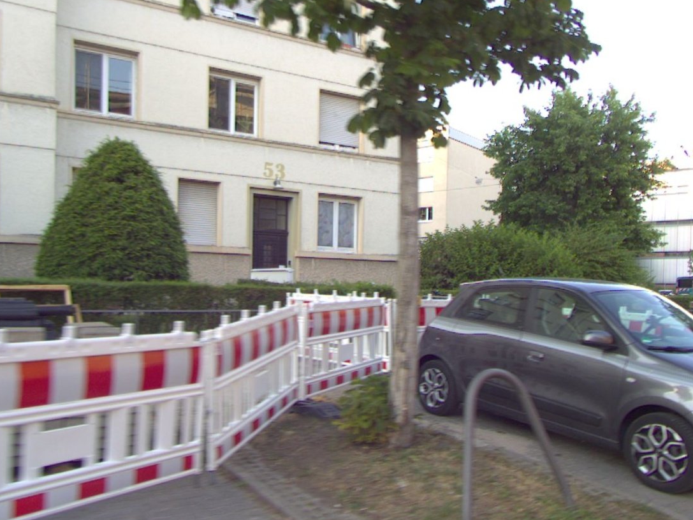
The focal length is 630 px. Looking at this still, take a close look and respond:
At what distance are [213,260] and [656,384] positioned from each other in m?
13.3

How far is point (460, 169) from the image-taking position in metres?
62.8

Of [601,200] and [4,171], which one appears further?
[601,200]

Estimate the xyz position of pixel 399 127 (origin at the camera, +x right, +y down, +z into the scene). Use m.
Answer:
(0.40, -1.00, 5.06)

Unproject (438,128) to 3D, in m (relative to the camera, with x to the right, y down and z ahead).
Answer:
(0.73, -1.02, 5.24)

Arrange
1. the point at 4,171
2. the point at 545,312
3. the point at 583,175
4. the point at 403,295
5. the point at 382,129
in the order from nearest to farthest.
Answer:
1. the point at 403,295
2. the point at 382,129
3. the point at 545,312
4. the point at 4,171
5. the point at 583,175

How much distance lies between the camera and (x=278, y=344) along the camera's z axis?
5988mm

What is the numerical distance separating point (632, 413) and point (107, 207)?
327 inches

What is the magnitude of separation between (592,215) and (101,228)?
26.8m

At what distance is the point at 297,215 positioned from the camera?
18.4 m

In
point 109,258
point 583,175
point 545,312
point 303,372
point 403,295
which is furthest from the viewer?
point 583,175

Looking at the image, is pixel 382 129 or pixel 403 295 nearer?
pixel 403 295

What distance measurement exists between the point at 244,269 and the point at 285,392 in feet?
37.6

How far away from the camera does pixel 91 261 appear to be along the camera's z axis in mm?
9972

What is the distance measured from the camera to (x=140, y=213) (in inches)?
414

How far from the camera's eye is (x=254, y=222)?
803 inches

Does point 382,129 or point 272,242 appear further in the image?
point 272,242

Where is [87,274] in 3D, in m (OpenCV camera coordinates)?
(-4.29, 0.22, 10.04)

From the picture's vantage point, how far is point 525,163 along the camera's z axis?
103ft

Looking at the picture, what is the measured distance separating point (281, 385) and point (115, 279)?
387 cm

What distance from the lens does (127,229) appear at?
1032 cm

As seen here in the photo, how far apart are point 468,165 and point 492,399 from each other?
196 feet

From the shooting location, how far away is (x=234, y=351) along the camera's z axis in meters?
4.87
